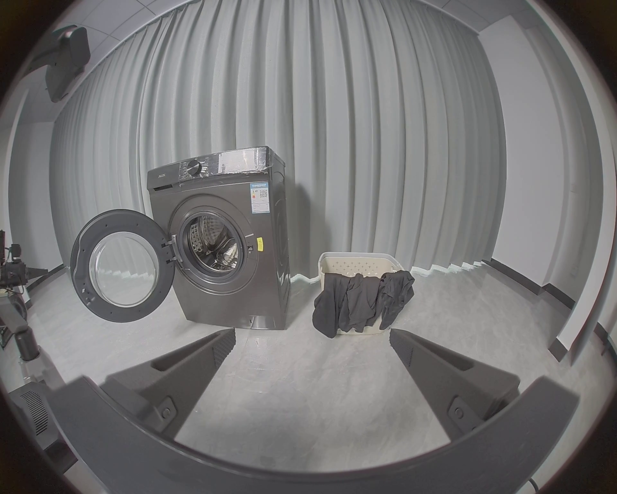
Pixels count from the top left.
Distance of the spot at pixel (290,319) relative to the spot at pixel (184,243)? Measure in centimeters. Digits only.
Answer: 66.8
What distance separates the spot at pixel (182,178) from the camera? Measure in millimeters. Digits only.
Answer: 535
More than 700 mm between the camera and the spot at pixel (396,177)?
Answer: yes
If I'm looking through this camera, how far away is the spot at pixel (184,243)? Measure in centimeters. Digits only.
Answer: 65.6
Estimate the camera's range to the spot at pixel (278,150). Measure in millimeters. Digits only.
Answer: 956
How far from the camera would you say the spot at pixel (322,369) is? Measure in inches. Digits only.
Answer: 23.7
